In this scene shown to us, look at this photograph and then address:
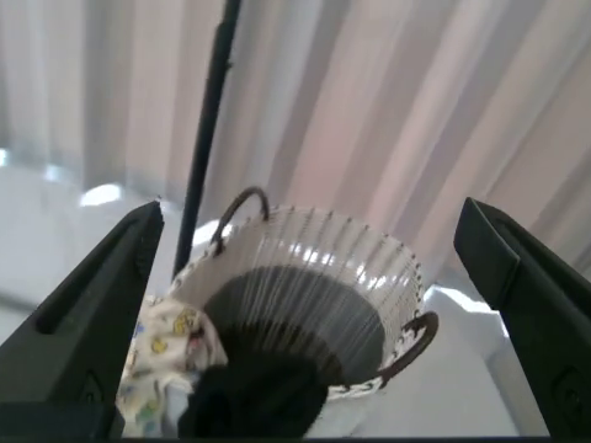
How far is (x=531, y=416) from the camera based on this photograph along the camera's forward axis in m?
1.047

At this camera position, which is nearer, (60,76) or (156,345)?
(156,345)

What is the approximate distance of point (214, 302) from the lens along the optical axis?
27.99 inches

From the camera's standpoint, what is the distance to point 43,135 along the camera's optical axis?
4.273 ft

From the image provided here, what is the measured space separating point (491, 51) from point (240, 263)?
84.0 cm

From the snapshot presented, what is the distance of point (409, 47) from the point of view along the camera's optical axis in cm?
104.5

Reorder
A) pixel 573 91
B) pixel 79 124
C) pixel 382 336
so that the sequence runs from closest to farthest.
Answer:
pixel 382 336 < pixel 573 91 < pixel 79 124

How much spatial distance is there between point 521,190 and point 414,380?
2.106 feet

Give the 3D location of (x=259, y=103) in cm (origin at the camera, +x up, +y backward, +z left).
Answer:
(33.9, -114.6, 10.7)

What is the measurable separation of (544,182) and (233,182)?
3.073ft

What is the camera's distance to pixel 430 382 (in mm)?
1110

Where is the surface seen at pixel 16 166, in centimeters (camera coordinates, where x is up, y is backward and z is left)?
(18.2, -127.6, 92.8)

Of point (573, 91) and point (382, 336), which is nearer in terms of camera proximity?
point (382, 336)

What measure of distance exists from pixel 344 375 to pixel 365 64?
0.783m

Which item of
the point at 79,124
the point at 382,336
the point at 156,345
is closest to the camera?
the point at 156,345

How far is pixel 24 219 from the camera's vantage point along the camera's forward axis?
1.108 metres

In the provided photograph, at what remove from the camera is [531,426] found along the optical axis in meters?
1.039

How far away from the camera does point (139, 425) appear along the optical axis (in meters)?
0.458

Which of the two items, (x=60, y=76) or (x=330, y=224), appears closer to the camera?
(x=330, y=224)

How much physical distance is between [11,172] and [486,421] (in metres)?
1.600

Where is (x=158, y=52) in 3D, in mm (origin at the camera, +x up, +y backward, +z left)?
(484, -1118, 393)

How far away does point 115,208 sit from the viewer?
4.169 feet

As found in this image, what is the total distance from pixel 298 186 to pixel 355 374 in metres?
0.662
